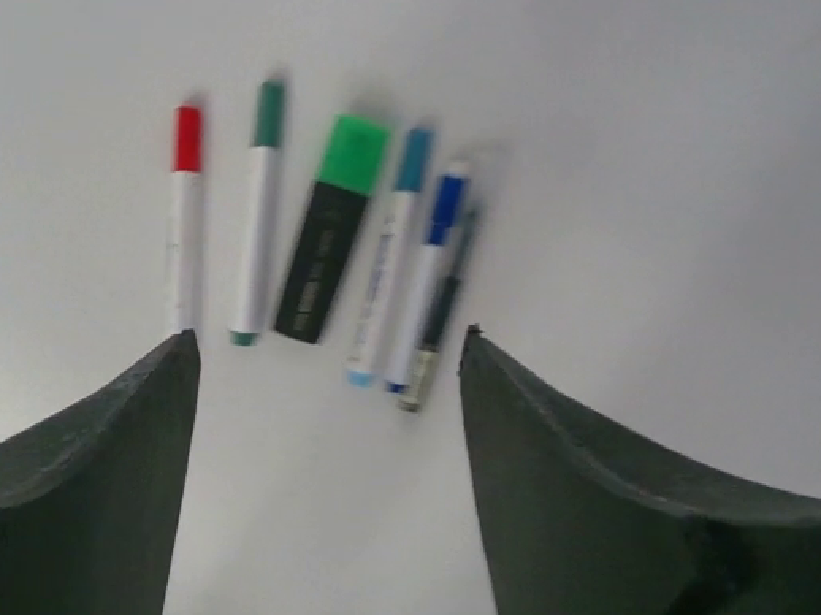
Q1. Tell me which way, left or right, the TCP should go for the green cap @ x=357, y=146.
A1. right

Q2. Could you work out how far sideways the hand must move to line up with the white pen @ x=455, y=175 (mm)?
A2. right by 57

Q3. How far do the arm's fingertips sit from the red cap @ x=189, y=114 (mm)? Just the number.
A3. 207

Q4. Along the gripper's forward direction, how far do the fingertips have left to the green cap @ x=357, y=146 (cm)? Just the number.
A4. 16.1

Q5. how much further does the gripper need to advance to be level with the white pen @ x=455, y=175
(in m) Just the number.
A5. 0.154

